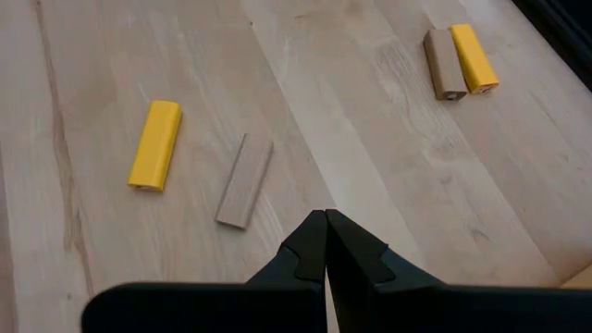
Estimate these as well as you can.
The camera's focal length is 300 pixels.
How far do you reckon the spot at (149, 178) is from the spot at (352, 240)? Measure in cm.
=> ~19.4 cm
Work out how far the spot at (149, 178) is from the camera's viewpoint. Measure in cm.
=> ~22.4 cm
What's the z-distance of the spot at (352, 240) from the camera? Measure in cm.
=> ~7.8 cm
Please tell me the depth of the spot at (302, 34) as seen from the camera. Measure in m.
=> ~0.302 m
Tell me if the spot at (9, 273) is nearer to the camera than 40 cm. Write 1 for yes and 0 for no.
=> 1
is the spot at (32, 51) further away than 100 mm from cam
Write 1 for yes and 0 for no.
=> 1
